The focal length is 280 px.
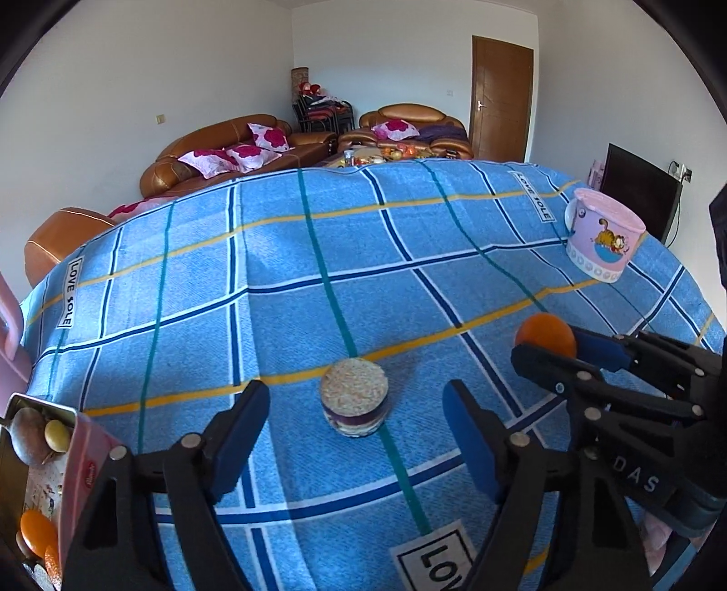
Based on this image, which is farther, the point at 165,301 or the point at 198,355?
the point at 165,301

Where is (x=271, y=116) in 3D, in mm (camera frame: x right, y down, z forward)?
(-1012, -2341, 2642)

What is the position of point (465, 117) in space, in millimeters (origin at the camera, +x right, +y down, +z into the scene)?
(1534, -2701, 2981)

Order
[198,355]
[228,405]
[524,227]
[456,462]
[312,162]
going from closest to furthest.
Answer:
[456,462] < [228,405] < [198,355] < [524,227] < [312,162]

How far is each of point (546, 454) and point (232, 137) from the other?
2978mm

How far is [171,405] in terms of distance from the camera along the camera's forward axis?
14.5 cm

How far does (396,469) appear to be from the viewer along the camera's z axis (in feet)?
0.402

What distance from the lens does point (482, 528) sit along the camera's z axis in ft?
0.307

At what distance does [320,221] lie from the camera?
0.847 ft

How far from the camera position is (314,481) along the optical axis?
0.119 metres

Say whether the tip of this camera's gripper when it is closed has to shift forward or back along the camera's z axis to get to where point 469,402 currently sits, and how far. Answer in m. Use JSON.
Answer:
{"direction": "back", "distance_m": 0.042}

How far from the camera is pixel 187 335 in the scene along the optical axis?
187mm

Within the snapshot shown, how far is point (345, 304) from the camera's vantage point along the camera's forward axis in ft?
0.671

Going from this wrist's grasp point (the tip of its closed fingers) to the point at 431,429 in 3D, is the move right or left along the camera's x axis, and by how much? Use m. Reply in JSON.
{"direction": "right", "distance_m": 0.041}

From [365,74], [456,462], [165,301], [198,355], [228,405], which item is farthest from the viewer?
[365,74]

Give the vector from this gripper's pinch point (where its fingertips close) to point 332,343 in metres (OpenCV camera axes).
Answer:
(-0.015, -0.014, 0.050)

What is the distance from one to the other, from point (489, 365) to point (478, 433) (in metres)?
0.101

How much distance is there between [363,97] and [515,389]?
4274mm

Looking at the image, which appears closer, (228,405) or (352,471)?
(352,471)

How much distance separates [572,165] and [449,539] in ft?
11.714

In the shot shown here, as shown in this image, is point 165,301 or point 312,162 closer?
point 165,301

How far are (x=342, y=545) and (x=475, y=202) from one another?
0.341 meters

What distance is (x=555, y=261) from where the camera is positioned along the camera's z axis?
252 mm

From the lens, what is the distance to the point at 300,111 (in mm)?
3040

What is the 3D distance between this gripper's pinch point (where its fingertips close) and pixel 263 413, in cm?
4.7

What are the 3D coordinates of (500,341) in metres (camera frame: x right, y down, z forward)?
(0.101, 0.021, 0.175)

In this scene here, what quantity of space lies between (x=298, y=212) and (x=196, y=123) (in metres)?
2.861
